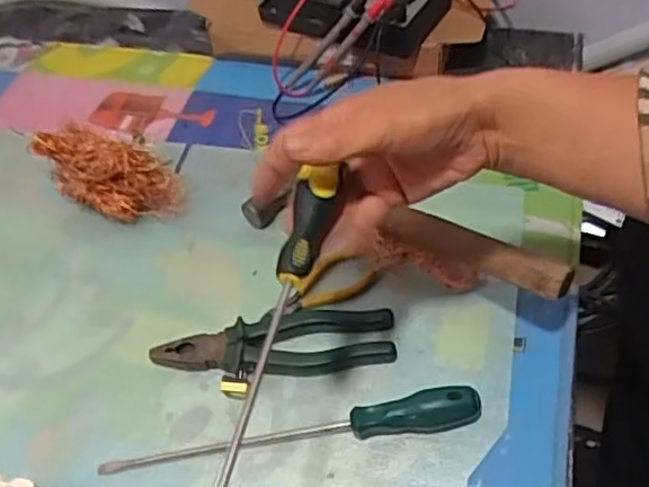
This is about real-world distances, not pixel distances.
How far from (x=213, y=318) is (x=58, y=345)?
13.3cm

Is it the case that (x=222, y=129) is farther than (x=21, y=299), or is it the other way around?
(x=222, y=129)

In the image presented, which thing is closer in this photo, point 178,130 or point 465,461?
point 465,461

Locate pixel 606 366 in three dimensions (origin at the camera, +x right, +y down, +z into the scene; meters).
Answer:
(0.341, 0.150, 0.816)

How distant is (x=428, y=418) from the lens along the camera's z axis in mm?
498

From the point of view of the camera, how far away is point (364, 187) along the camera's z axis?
0.418 meters

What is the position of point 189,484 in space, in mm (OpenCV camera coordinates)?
(-99, 178, 505)

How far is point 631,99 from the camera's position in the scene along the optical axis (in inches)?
14.98

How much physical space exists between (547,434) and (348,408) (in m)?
0.150

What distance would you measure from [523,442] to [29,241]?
0.478m

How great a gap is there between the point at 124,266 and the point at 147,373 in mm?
110

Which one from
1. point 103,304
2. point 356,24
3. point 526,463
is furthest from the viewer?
point 356,24

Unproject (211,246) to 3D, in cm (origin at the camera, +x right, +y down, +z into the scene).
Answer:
(-10.3, 0.4, 64.1)

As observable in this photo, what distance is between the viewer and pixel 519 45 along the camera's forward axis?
80.1cm

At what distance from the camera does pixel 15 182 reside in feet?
2.335

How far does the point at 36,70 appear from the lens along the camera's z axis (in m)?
0.804

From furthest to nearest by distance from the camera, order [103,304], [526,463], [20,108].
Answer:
[20,108]
[103,304]
[526,463]

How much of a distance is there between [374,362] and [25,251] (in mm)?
349

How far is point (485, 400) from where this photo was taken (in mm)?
517

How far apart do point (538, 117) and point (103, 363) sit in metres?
0.399

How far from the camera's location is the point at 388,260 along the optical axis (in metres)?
0.580

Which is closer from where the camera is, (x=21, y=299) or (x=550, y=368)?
(x=550, y=368)

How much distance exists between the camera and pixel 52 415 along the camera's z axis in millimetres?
556
